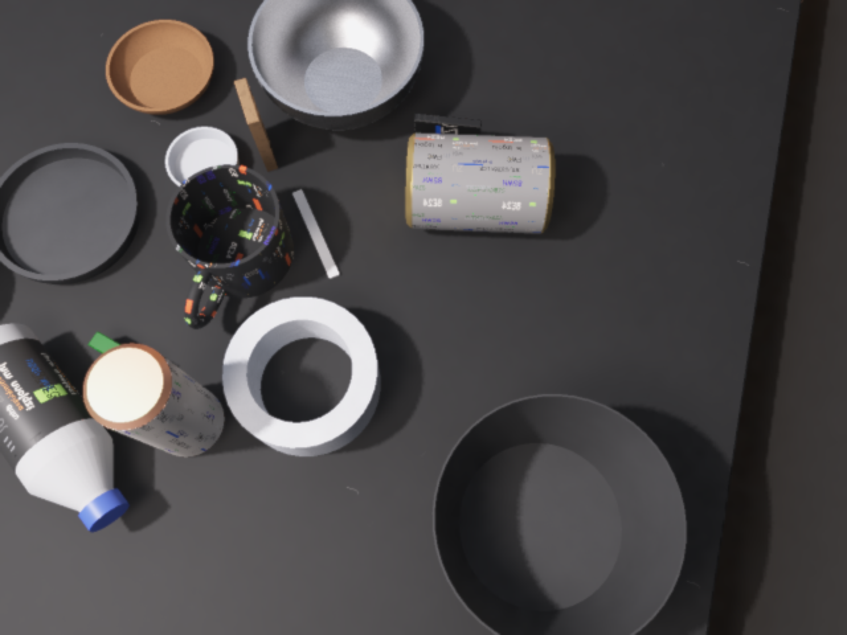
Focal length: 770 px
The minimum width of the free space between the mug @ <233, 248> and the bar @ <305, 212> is 1.4 centimeters.
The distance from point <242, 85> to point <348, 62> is 12.4 centimeters.
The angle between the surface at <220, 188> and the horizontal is 89 degrees.
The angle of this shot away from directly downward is 17 degrees.
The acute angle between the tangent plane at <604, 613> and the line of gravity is 13 degrees.
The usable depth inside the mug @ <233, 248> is 6.6 centimeters.
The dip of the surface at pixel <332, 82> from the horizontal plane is 0 degrees.
